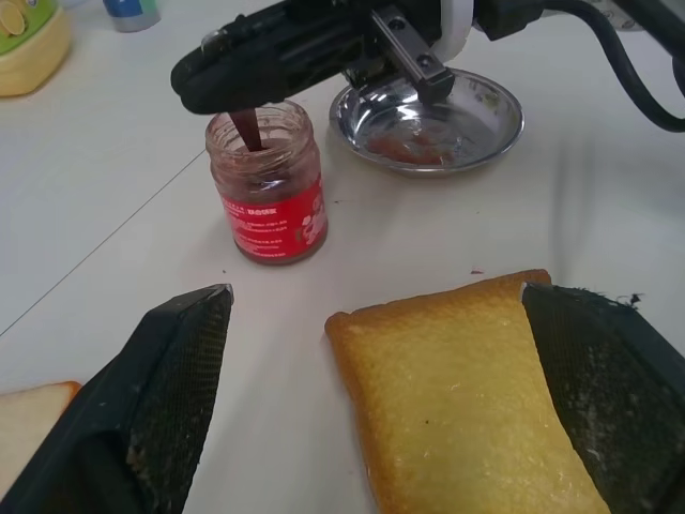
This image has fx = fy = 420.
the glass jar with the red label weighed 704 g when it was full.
<question>Estimate the depth separation of the steel dish near x=428, y=119 relative to the surface at x=520, y=417. In cm, please.</question>
<answer>Roughly 17 cm</answer>
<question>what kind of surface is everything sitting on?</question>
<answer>it's all on a plain white tabletop with a thin dark seam line.</answer>
<question>What's the spatial distance between the steel dish near x=428, y=119 and the surface at x=410, y=454 (cm)?</question>
<answer>Roughly 26 cm</answer>
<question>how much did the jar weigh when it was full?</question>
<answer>704 g</answer>
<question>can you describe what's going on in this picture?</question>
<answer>a dark robotic gripper is holding a utensil down in an open glass jar with a red label. a toasted-looking slice of bread sits in front, between the dark fingers at the edges of the view. behind the jar there's a shiny metal dish with some reddish residue in it.</answer>
<question>In this picture, how far from the camera is the surface at x=611, y=313 (cm)?</question>
<answer>Roughly 7 cm</answer>
<question>between the surface at x=410, y=454 and the surface at x=625, y=390 which is further from camera</question>
<answer>The surface at x=410, y=454</answer>
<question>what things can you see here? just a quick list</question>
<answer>bread slices, a glass jar, a metal dish, a bottle, robot grippers</answer>
